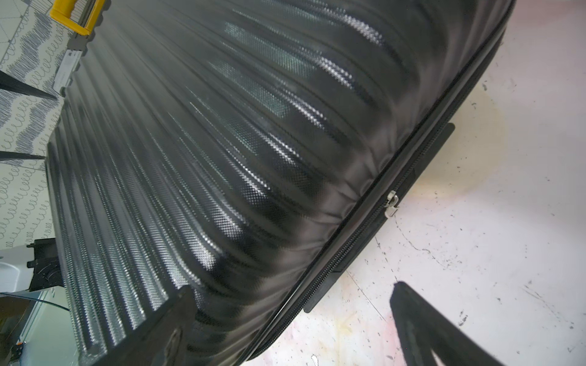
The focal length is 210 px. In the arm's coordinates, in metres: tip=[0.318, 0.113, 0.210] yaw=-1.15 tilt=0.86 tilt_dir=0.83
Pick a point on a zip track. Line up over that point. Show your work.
Zip track: at (342, 251)
Spot straight below the gripper: (355, 267)
Gap right in the image: about 0.011 m (measured parallel to the ground, though from here the point appears left of the landing spot)
Gap up in the image: about 0.019 m
Image right, in the arm's axes = (cos(yaw), sin(yaw)) = (cos(-1.15), sin(-1.15)) = (0.408, -0.913)
Image up, in the arm's axes = (-sin(yaw), cos(yaw)) = (0.913, 0.408)
Move = gap right * image right + gap up * image up = 0.011 * (0.408, -0.913) + 0.019 * (0.913, 0.408) = (0.022, -0.002) m
Target = tip + move = (0.318, 0.113) + (0.022, -0.002) = (0.340, 0.111) m
Length of the move = sqrt(0.022^2 + (-0.002)^2) = 0.022 m
Lined up before the move (within 0.02 m)? 0.022 >= 0.02, so no
